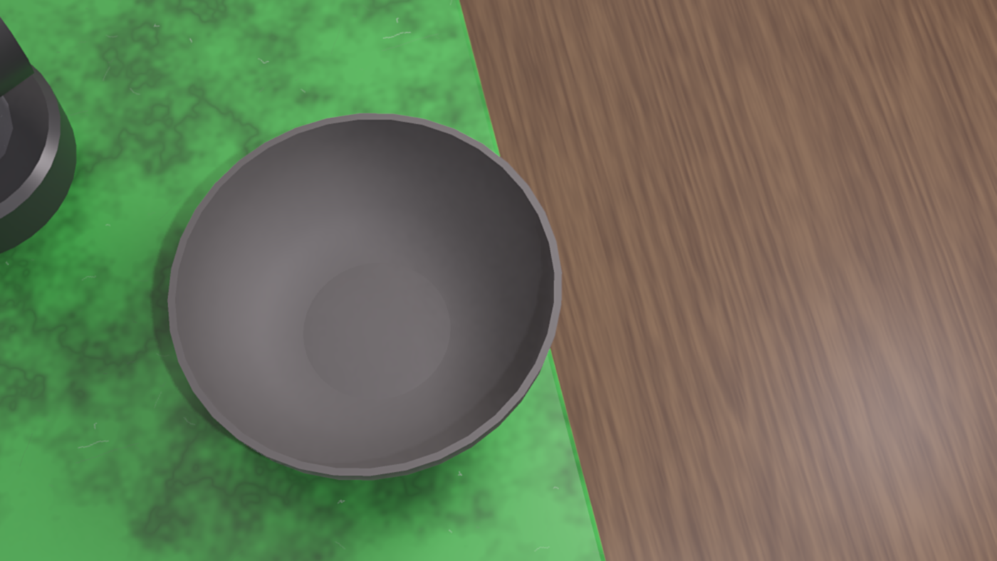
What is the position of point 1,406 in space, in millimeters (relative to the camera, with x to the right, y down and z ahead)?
(-214, 54, 732)

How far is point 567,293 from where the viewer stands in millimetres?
1689

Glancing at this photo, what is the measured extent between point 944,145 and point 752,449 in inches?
15.22

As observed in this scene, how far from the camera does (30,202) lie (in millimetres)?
741

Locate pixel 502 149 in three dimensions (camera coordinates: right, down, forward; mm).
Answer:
(4, -135, 1756)

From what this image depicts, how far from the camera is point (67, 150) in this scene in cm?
76.0

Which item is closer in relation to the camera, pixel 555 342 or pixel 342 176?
pixel 342 176

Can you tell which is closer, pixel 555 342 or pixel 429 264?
pixel 429 264

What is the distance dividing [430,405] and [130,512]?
13.3 cm

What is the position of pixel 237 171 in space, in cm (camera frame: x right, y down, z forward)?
(-11.0, -4.6, 71.5)

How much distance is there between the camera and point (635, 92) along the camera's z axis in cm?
177.7

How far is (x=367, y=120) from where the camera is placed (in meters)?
0.723

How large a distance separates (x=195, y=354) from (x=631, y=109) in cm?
112.2

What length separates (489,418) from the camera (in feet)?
2.265

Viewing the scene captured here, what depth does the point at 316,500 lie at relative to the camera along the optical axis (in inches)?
27.95

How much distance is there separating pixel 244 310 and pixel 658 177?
41.26 inches

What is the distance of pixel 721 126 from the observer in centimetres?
175.7

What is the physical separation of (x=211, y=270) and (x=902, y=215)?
1120 mm

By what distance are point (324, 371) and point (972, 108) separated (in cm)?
118.9

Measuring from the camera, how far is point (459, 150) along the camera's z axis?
0.724 metres
